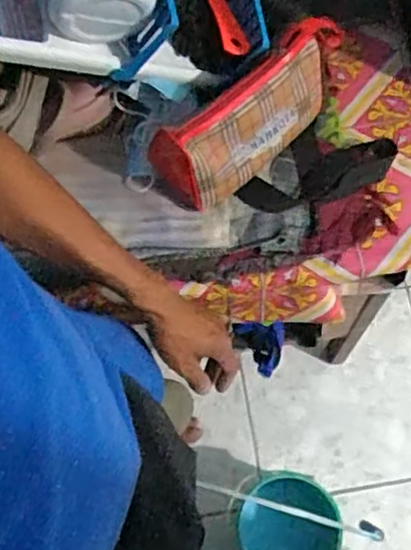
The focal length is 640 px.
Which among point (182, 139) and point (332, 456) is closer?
point (182, 139)

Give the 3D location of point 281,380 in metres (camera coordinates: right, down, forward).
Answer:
(0.167, 0.233, 1.423)

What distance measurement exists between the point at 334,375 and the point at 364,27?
80.8 cm

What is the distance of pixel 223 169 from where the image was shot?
0.667m

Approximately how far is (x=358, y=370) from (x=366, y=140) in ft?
2.516

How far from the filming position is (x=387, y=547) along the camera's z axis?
129.7 centimetres

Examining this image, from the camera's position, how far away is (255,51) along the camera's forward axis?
66.9 centimetres

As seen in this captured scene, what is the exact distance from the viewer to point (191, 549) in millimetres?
550

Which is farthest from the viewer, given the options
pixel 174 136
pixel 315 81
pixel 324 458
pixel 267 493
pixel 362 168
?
pixel 324 458

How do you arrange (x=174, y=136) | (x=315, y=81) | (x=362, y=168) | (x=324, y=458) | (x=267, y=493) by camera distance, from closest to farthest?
(x=174, y=136), (x=315, y=81), (x=362, y=168), (x=267, y=493), (x=324, y=458)

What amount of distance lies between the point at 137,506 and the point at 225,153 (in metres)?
0.345

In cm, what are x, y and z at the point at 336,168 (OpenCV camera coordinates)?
(15.4, -12.6, 75.2)

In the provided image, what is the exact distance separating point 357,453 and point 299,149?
0.850 meters

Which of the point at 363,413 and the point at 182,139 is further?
the point at 363,413

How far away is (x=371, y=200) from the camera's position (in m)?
0.753

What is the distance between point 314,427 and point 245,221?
80.4 centimetres

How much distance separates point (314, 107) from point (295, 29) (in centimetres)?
9.4

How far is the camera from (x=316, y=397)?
1.416 m

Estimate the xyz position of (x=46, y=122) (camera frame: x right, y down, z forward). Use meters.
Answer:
(-0.171, -0.164, 0.694)

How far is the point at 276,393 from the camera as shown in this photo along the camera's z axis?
1414 millimetres

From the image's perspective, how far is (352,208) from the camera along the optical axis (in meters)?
0.745

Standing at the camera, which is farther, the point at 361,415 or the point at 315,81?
the point at 361,415

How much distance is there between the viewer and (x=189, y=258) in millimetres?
710
